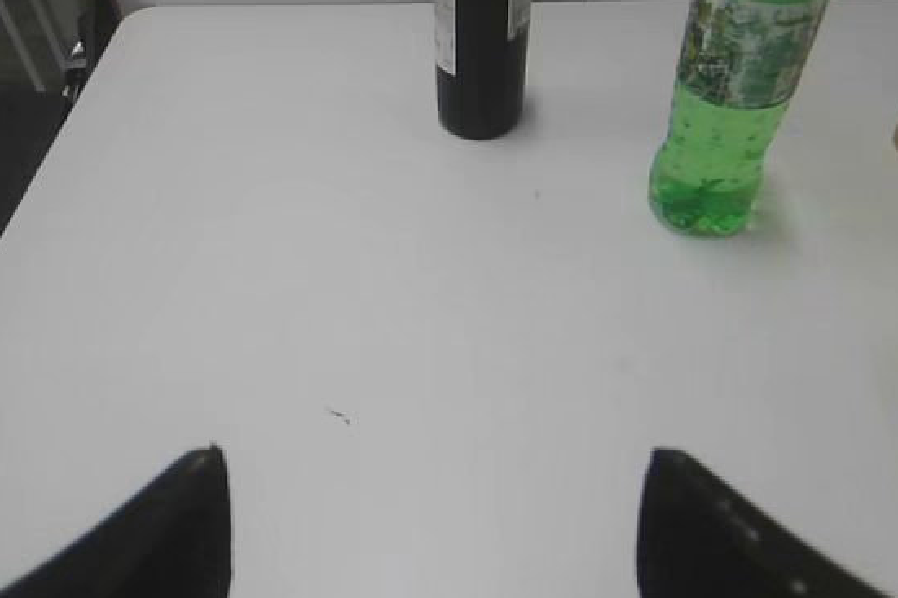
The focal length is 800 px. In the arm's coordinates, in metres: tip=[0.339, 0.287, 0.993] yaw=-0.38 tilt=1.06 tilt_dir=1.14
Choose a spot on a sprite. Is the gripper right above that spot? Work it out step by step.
Sprite: pixel (730, 83)
Spot straight below the gripper: below the picture
Offset right in the picture: about 0.154 m
Offset up in the picture: about 0.269 m
Picture right, in the arm's axes = (cos(yaw), sin(yaw)) = (cos(-0.38), sin(-0.38)) = (0.929, -0.371)
Picture up, in the arm's axes = (-sin(yaw), cos(yaw)) = (0.371, 0.929)
Move = offset right * picture right + offset up * picture up = 0.154 * (0.929, -0.371) + 0.269 * (0.371, 0.929) = (0.243, 0.193) m
New position = tip + move = (0.339, 0.287) + (0.243, 0.193) = (0.582, 0.480) m
Length of the move = sqrt(0.243^2 + 0.193^2) = 0.310 m
Lined up (within 0.02 m)? 0.310 >= 0.02, so no
